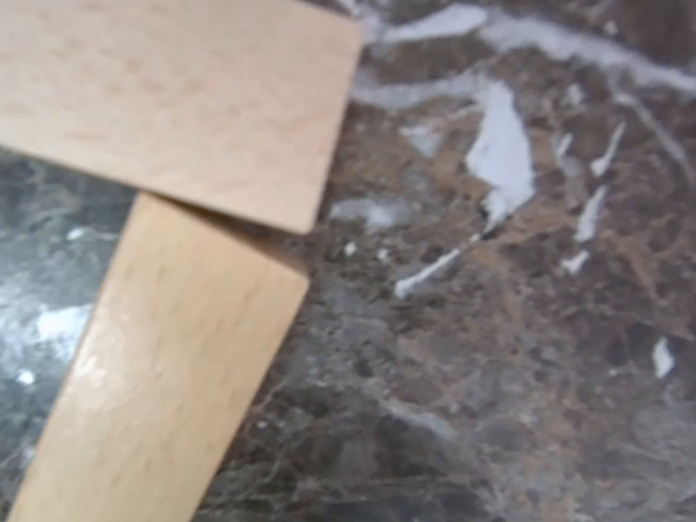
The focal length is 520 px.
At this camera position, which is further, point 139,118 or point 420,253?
point 420,253

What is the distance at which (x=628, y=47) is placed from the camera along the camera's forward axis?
0.324 ft

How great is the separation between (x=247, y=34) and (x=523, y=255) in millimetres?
63

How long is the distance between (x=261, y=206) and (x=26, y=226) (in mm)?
44

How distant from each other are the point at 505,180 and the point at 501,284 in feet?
0.06

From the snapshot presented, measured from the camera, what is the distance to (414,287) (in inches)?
3.98

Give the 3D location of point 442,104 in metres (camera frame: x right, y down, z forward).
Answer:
(0.016, -0.025, 0.095)

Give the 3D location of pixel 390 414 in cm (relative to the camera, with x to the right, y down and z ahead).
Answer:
(0.8, 3.0, 10.6)

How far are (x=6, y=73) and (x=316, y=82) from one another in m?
0.04

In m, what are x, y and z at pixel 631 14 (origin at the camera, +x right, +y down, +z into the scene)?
(0.048, -0.039, 0.098)

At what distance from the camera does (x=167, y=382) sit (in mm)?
81

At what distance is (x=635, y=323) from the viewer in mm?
111

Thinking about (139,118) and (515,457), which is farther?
(515,457)

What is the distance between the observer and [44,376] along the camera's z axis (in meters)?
0.09

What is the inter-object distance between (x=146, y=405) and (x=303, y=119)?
5.0 centimetres

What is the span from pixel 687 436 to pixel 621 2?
85mm

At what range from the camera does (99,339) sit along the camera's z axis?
0.08m

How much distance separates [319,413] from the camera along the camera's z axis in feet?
0.34

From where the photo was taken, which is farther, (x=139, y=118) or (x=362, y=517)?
(x=362, y=517)

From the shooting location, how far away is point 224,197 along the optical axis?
0.253ft

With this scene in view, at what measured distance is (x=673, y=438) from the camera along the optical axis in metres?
0.12
